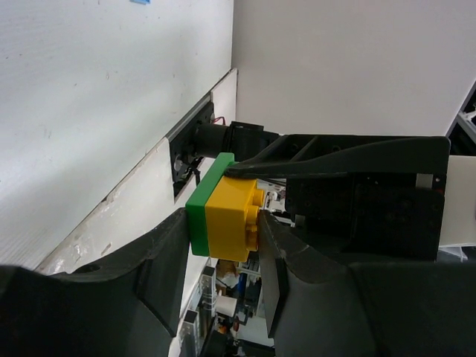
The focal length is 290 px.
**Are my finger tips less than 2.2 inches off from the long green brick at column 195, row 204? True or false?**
True.

